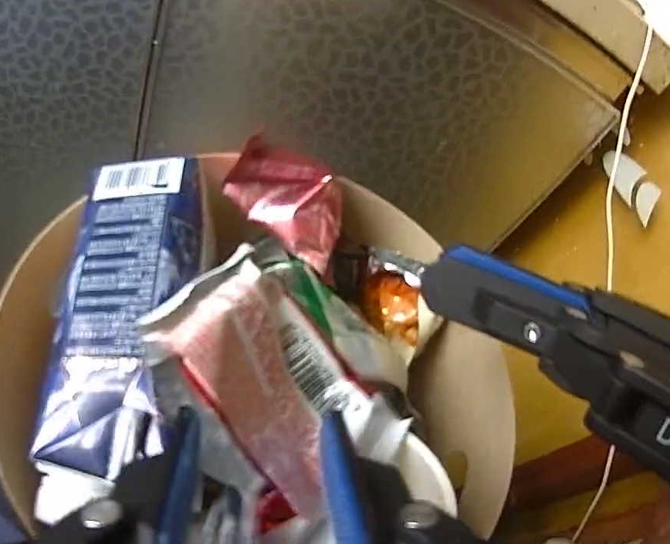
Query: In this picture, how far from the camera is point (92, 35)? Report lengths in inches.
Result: 11.6 inches
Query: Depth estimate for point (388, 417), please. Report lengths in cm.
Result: 15.4 centimetres
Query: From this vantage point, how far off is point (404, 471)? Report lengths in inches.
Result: 5.8 inches
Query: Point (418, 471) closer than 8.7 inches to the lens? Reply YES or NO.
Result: YES
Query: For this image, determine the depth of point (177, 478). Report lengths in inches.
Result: 3.4 inches
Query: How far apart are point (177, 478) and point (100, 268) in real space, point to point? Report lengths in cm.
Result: 8.2 centimetres
